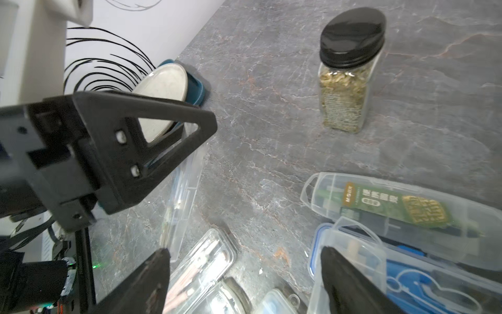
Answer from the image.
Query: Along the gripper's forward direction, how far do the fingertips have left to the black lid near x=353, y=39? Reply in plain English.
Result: That'd be 81 mm.
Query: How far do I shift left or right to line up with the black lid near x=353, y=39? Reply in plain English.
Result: That's 74 mm right.
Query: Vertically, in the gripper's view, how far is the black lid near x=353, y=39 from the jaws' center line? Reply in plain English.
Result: Nudge it 101 mm up.
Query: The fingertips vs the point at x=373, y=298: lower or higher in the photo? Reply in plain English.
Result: The fingertips are higher in the photo.
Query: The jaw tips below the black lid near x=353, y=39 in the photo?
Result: Yes.
